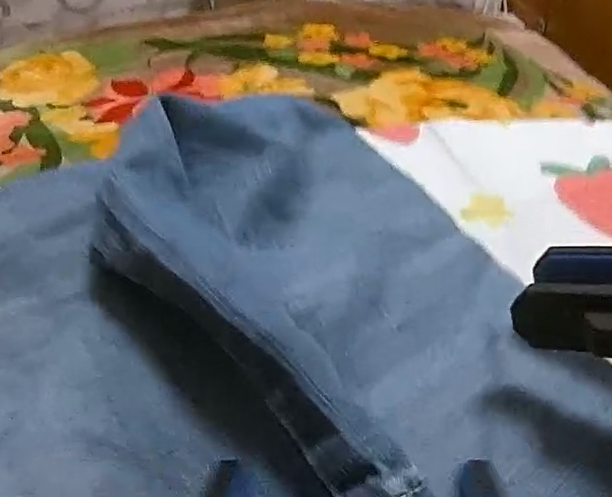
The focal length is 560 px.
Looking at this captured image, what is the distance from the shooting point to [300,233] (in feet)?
0.610

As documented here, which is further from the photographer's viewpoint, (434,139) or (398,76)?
(398,76)

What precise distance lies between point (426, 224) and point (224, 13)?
1.150 meters

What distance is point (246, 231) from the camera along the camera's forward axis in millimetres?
176

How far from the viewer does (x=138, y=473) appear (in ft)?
0.389

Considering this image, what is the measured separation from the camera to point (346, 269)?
177 millimetres

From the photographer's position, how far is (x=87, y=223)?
0.169 m

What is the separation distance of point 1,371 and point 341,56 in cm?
98.4

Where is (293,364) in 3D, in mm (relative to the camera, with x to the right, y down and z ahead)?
(-3, 24, 117)

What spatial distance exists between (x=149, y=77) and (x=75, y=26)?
0.962 m

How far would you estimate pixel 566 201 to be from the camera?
0.853 ft

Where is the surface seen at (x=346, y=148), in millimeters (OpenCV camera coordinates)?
(15, -40, 222)

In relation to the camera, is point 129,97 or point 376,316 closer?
point 376,316

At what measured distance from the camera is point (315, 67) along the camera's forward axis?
3.217 ft

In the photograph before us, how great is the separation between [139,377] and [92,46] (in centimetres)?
109.3

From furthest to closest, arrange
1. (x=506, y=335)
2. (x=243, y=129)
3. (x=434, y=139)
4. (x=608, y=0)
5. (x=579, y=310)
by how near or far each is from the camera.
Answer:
1. (x=608, y=0)
2. (x=434, y=139)
3. (x=243, y=129)
4. (x=506, y=335)
5. (x=579, y=310)

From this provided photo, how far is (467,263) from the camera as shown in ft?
0.634

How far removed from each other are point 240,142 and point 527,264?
0.416 feet

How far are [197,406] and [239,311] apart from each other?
2.8 centimetres

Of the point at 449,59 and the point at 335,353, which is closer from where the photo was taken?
the point at 335,353

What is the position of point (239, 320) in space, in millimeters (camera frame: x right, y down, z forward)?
(-15, 15, 122)

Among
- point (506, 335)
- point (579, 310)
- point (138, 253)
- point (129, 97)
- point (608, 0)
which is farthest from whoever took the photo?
point (608, 0)

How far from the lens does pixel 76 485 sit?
115 mm
